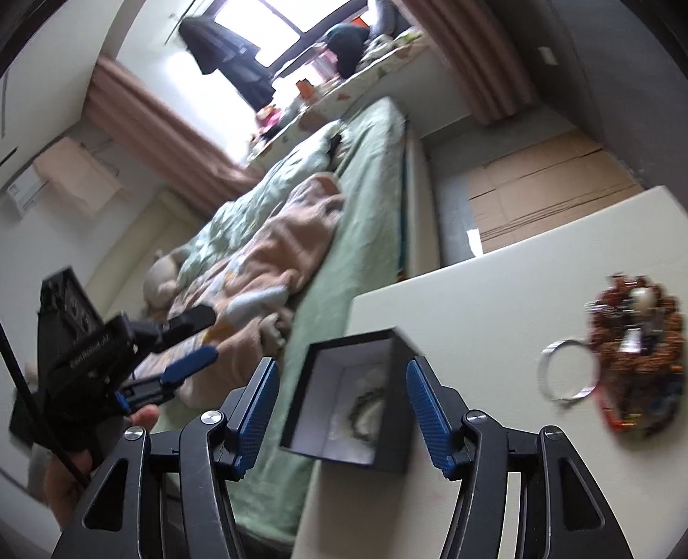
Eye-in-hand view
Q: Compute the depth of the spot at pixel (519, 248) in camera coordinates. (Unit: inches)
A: 9.7 in
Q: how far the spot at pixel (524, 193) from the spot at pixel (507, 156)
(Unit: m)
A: 0.313 m
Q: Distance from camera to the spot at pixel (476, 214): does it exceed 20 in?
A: Yes
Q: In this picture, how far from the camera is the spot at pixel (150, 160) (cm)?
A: 174.6 cm
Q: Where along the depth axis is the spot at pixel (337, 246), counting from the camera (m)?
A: 0.516 m
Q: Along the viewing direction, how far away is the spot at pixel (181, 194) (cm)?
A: 203.5 cm
